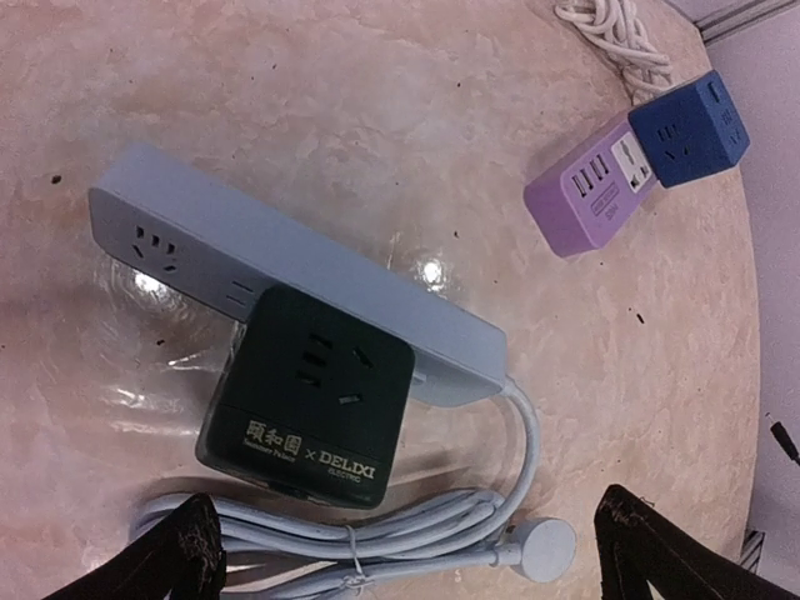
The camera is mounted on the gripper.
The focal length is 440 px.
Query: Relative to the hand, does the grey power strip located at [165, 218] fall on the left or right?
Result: left
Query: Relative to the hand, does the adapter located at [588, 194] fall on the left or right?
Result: right
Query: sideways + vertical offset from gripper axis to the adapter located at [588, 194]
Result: right 104 mm; up 41 mm
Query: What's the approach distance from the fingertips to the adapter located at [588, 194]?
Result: 167 mm
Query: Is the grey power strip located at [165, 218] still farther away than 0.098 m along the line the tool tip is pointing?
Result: no
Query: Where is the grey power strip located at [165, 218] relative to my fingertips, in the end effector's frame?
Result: left 74 mm; up 56 mm; forward 60 mm
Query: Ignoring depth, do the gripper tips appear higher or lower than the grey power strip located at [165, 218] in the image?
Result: lower
